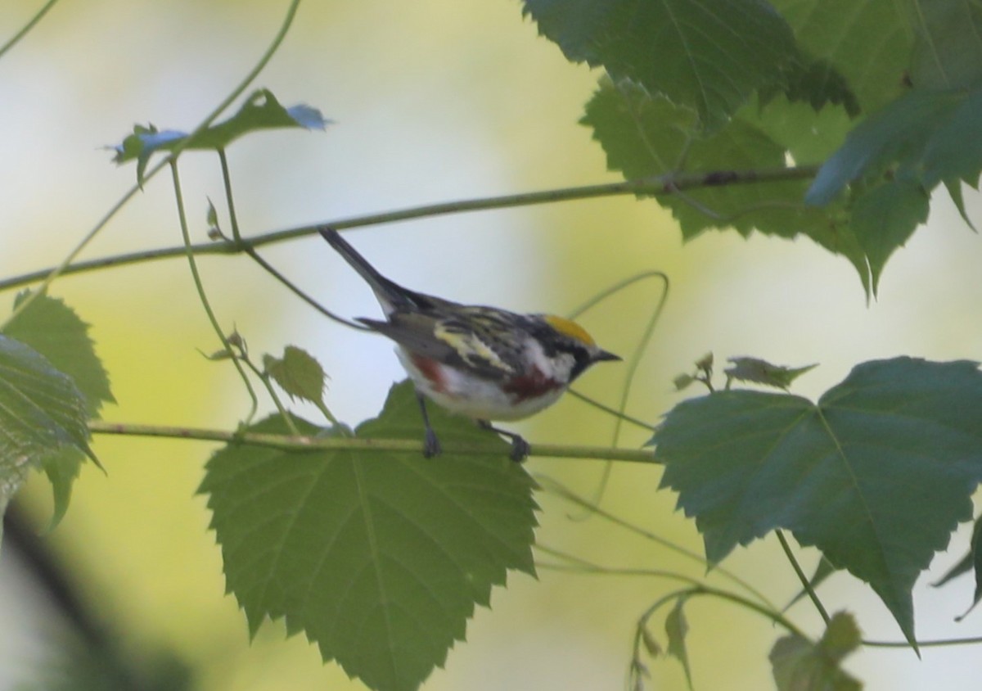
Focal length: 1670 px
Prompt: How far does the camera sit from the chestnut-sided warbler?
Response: The camera is 0.658 m from the chestnut-sided warbler.

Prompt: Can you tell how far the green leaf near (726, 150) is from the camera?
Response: 0.544 m, roughly.

